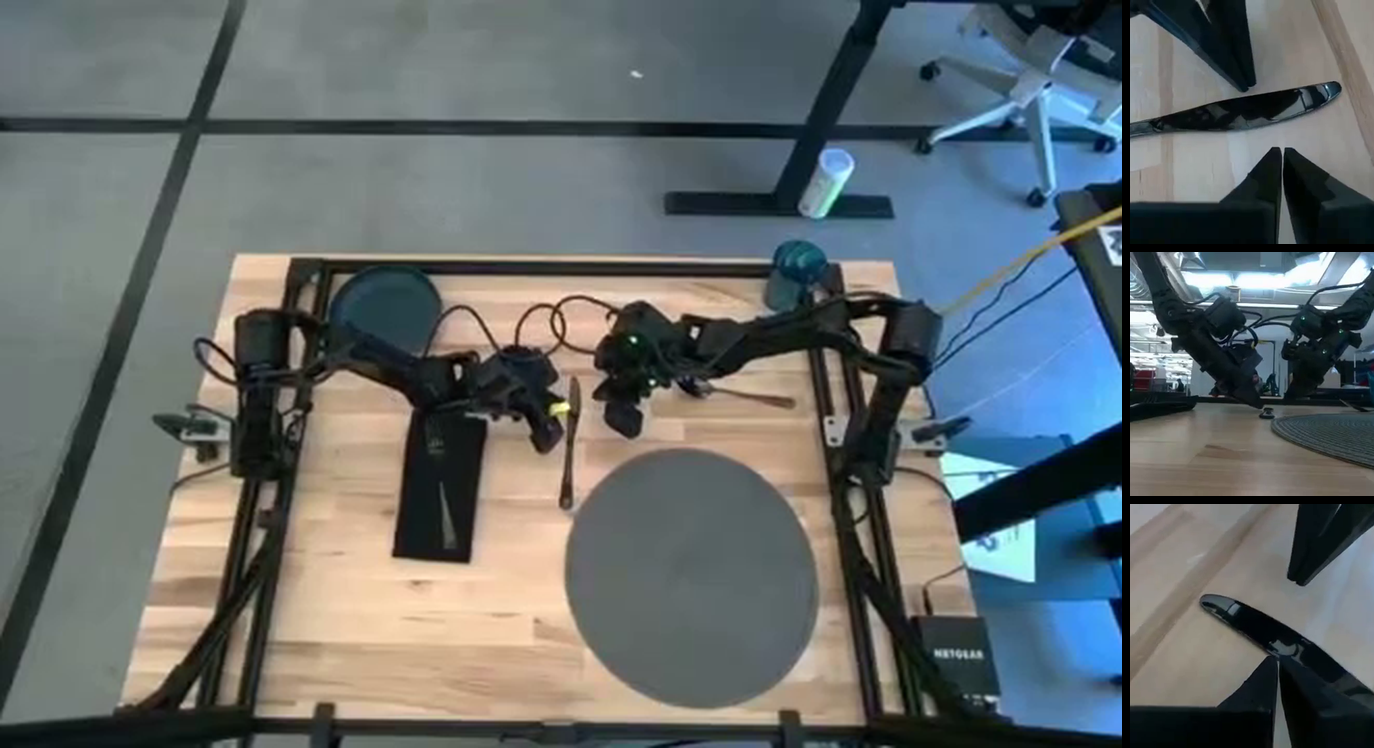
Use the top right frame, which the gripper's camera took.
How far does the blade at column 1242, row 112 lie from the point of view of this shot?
About 13 cm
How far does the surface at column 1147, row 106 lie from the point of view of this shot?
About 16 cm
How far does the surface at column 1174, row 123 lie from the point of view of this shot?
About 14 cm
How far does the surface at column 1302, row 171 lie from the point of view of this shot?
About 8 cm
